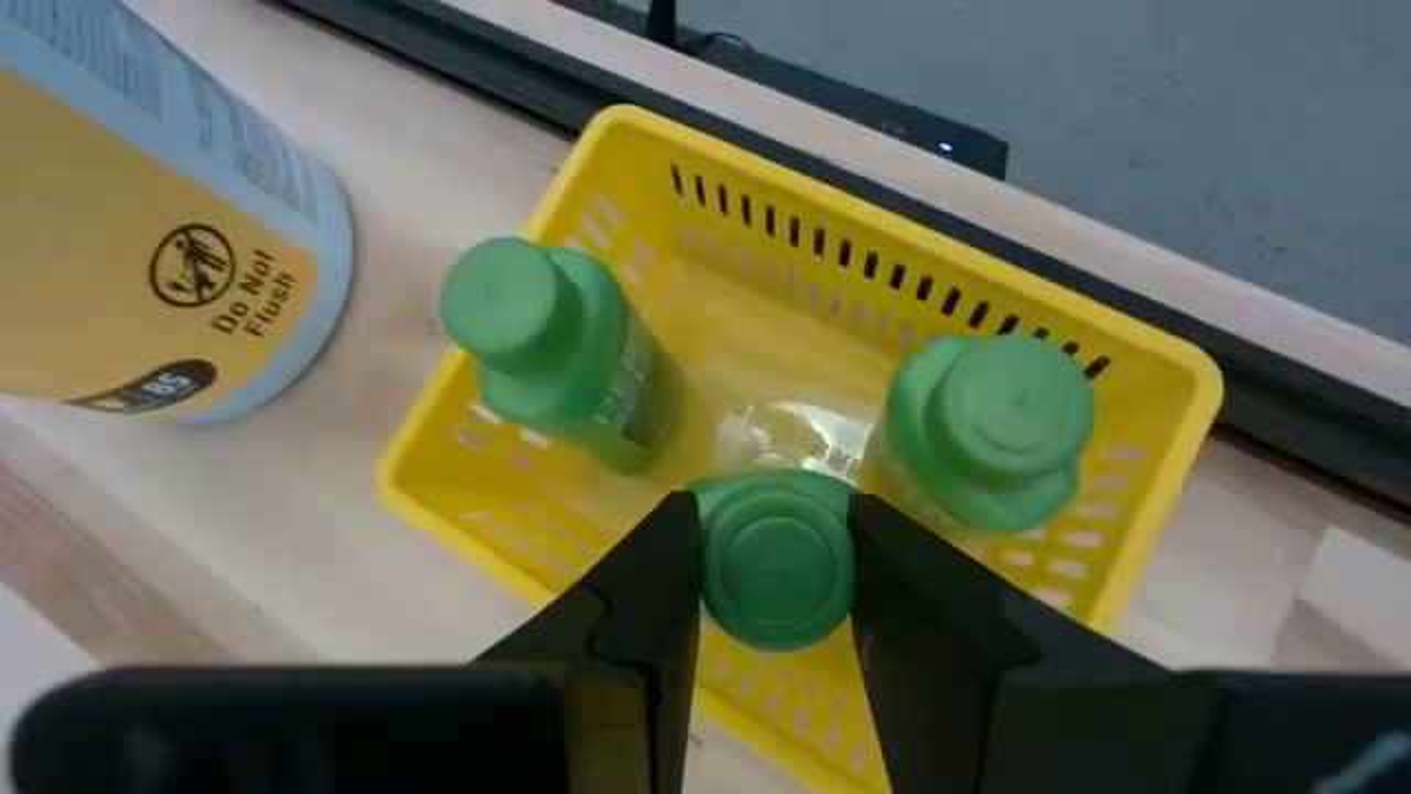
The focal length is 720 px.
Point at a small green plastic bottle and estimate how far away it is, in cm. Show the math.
Location: (777, 596)
Opposite edges: (773, 470), (773, 651)
Apparent span = 651 − 470 = 181 px
Real span ≈ 2.4 cm
Depth = focal length × real span / apparent span = 720 × 2.4 / 181 = 9.5 cm
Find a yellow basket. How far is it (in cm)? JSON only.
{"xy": [785, 283], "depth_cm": 20.7}
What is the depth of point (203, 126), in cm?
18.9
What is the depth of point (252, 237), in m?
0.203
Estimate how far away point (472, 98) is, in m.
0.256
